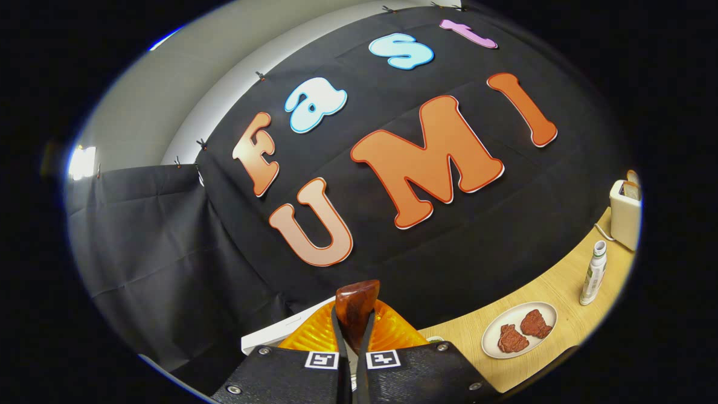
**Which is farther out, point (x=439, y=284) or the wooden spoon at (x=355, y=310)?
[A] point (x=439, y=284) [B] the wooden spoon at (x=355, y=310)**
A

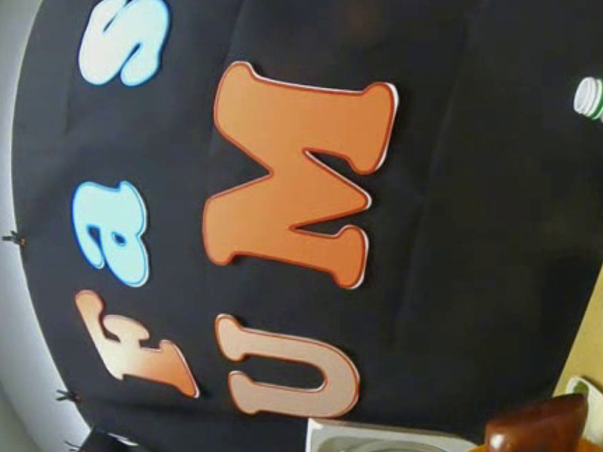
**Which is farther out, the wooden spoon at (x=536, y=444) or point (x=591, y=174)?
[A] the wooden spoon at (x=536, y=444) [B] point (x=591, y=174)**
B

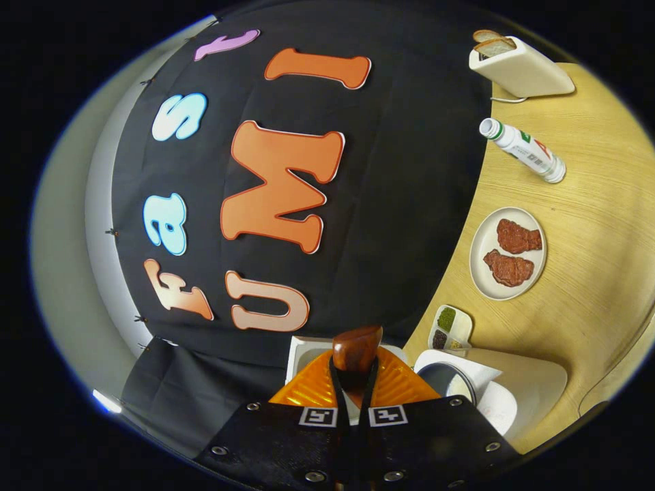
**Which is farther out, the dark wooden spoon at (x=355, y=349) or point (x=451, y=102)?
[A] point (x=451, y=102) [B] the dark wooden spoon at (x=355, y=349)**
A

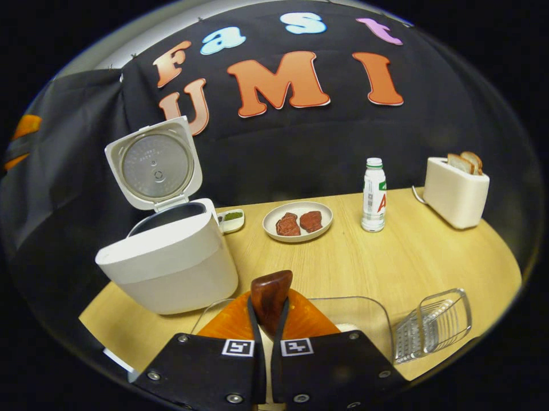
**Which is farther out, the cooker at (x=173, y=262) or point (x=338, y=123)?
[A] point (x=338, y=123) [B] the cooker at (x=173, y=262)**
A

